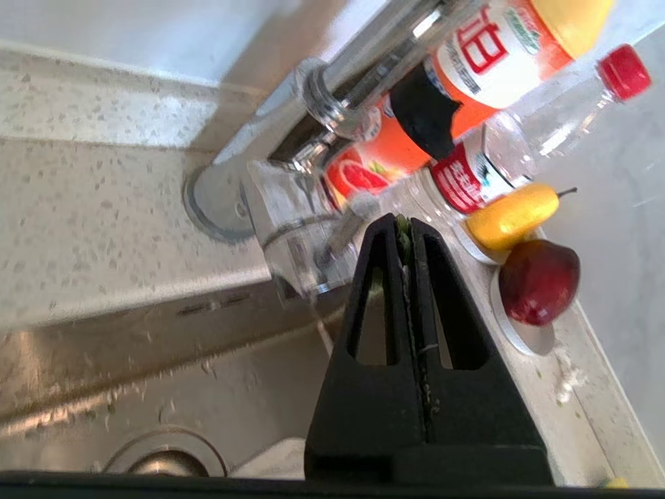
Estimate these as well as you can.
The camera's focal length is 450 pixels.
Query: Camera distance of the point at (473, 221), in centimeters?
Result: around 47 cm
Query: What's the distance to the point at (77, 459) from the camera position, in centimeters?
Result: around 40 cm
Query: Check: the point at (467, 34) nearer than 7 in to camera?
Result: no
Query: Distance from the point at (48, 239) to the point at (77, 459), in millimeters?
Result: around 253 mm
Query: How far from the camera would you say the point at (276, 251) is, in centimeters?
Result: around 22 cm
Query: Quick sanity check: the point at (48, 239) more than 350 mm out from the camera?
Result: no
